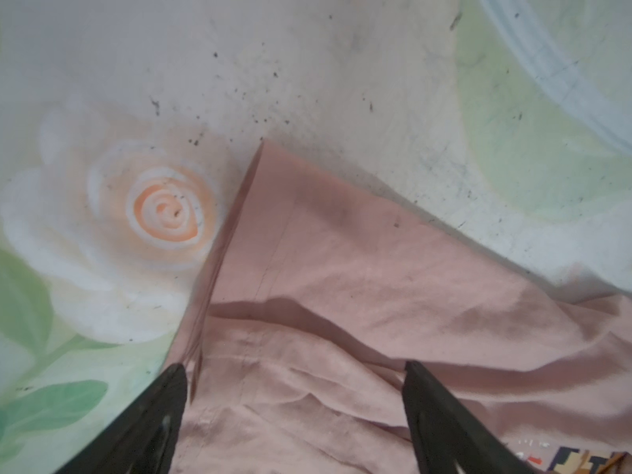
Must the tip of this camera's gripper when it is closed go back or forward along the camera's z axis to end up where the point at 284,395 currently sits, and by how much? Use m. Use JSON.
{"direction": "forward", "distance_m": 0.040}

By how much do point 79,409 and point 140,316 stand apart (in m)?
0.052

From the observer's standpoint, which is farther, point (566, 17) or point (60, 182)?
point (566, 17)

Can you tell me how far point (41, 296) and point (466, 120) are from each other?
0.678 feet

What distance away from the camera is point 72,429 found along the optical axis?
12.0 centimetres

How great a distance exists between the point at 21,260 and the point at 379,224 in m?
0.150

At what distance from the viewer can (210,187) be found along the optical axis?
0.362ft

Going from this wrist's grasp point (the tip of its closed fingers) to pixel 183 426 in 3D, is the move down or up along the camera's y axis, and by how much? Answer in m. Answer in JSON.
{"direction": "down", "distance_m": 0.041}

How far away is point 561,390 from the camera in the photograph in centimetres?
18.1

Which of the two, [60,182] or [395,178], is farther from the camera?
[395,178]

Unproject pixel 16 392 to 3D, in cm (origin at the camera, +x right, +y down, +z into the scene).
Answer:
(-13.1, 6.4, 10.9)

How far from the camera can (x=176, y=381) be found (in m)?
0.087

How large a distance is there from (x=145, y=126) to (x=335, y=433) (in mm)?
173

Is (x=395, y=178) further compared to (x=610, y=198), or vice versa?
(x=610, y=198)

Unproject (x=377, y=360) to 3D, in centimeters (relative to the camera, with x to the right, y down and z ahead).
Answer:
(3.3, 6.3, 15.1)

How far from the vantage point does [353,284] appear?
0.135m

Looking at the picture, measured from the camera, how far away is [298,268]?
0.414 feet

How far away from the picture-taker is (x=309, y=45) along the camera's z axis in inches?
4.23

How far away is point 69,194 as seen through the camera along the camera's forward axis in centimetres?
9.6

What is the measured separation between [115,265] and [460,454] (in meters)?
0.132

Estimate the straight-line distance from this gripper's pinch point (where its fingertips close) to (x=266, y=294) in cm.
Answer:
4.2

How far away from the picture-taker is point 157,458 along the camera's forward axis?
7.8 centimetres

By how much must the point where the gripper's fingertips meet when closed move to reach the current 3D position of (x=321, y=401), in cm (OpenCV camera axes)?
(1.0, 3.4, 5.0)

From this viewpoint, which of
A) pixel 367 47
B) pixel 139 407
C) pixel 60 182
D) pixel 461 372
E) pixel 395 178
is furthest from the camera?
pixel 461 372

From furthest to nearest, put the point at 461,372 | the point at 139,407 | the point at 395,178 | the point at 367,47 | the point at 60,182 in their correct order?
1. the point at 461,372
2. the point at 395,178
3. the point at 367,47
4. the point at 60,182
5. the point at 139,407

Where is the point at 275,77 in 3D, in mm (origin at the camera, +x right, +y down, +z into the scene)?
(-17, -62, 107)
